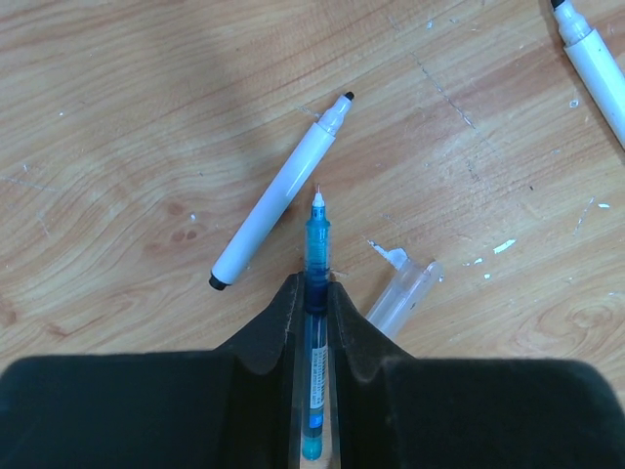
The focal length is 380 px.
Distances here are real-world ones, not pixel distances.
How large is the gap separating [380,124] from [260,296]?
0.262 feet

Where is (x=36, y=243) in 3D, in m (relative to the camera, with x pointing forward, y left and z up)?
(0.148, 0.111, -0.002)

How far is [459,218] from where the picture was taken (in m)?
0.14

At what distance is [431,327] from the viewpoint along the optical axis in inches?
6.18

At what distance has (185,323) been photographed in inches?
6.22

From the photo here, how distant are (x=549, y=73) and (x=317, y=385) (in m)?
0.14

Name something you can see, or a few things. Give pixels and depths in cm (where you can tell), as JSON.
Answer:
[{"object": "clear cap", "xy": [405, 298]}, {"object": "white pen", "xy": [284, 191], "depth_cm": 13.4}, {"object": "blue pen", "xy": [317, 235], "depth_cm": 13.4}]

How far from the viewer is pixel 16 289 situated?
154 mm

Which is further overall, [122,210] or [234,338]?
[122,210]

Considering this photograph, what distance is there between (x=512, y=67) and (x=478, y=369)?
125 millimetres

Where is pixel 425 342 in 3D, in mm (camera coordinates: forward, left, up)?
(159, -45, -44)

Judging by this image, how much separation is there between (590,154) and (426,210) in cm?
6.0

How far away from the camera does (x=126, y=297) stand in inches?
6.08

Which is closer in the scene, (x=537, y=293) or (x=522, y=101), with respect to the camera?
(x=522, y=101)

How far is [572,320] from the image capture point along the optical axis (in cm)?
15.5

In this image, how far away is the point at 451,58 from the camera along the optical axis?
0.12 m

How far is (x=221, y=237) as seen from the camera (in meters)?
0.15

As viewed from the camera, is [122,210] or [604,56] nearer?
[604,56]
